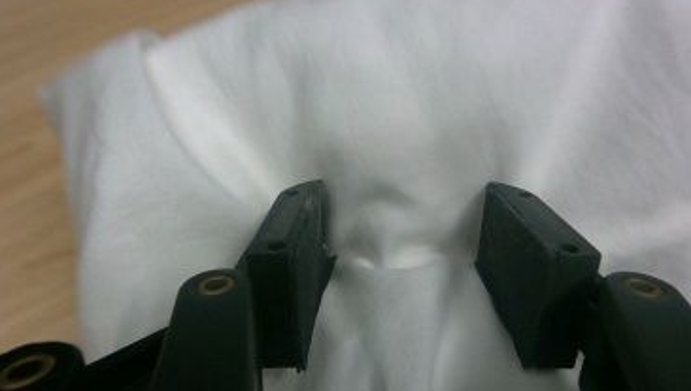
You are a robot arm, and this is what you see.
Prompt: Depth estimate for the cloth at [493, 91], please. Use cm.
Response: 12 cm.

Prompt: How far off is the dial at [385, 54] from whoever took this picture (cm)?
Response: No dial in view.

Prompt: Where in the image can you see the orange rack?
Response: Not in view.

